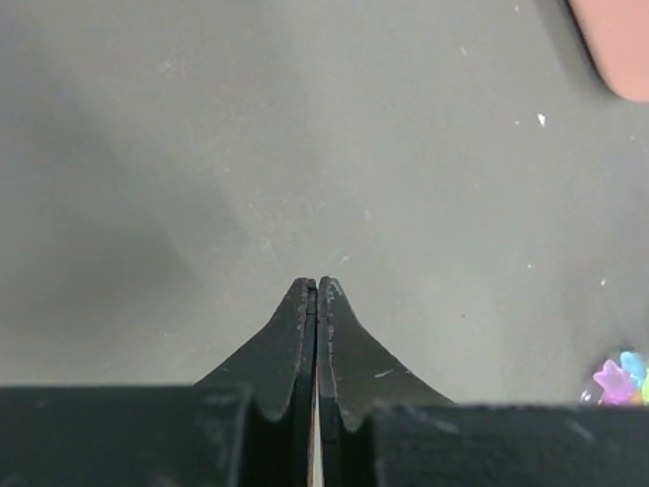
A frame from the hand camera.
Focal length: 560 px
Q: what is distance of the surface at (587,121) to the camera
Answer in mm. Digits only.
A: 276
Q: What is the depth value of the surface at (507,163)? Answer in mm. Digits only.
A: 250
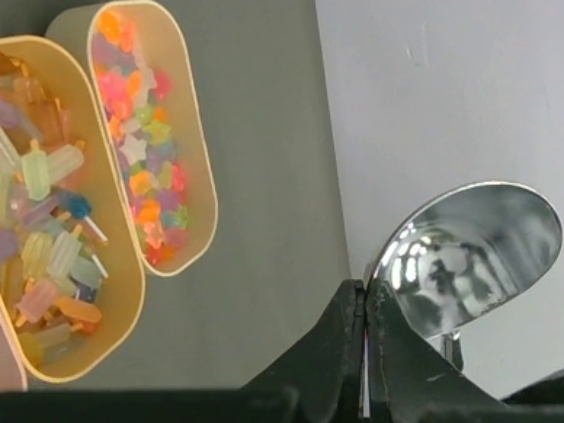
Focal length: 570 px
Q: what is distance of the surface at (410,86) to the camera
Answer in mm. Digits only.
A: 806
Q: What is the depth value of the surface at (420,6)? Answer in mm. Digits only.
A: 761
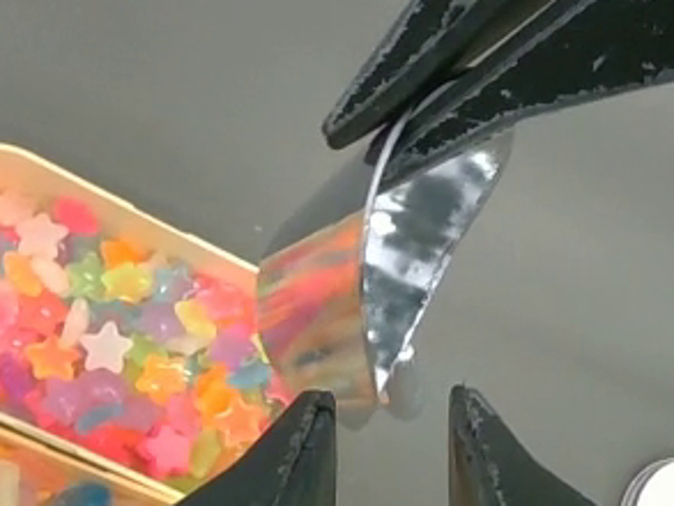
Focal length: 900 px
Q: what is distance of the surface at (636,58) to the camera
Answer in mm. Digits only.
A: 96
Q: What is the depth value of the surface at (125,435)? Answer in mm. Digits only.
A: 372
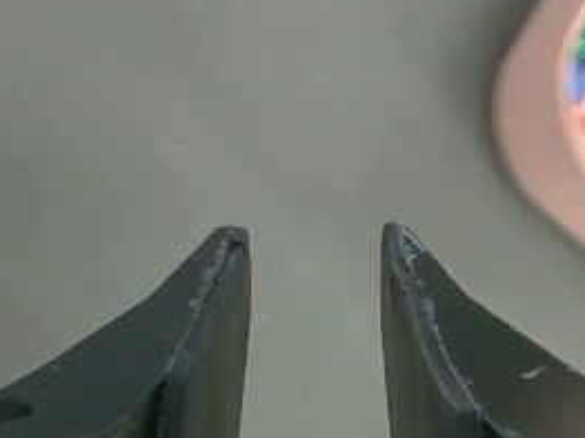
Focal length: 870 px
Q: what is distance of the surface at (534,250) to the camera
Answer in mm. Digits only.
A: 292
Q: What is the depth value of the surface at (116,183)? Answer in mm. Digits only.
A: 241
